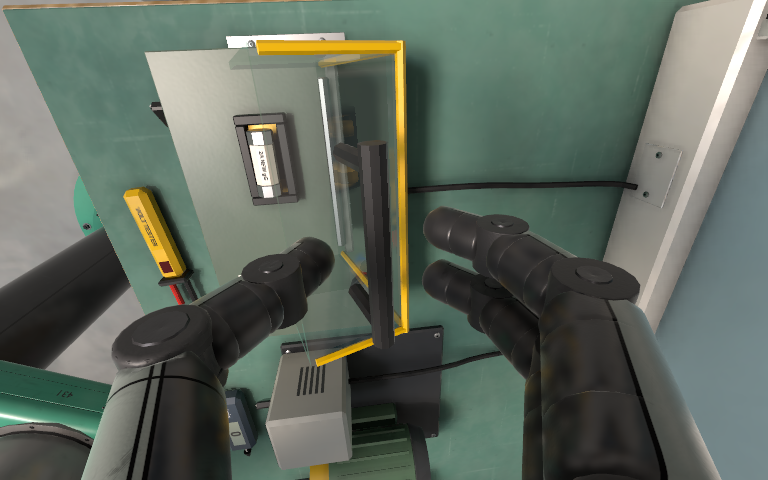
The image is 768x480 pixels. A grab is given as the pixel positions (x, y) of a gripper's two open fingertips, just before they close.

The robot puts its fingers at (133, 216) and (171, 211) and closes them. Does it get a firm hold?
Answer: Yes

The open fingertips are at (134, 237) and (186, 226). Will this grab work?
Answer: Yes

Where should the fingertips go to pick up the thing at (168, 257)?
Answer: [[126, 218], [197, 253]]

